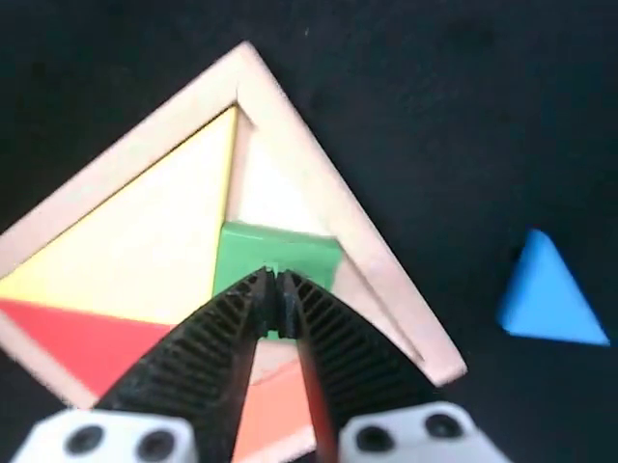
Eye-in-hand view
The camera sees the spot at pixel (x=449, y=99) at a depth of 124 mm.
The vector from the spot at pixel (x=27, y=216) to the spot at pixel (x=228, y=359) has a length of 81 mm.
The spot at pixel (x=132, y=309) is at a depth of 142 mm.
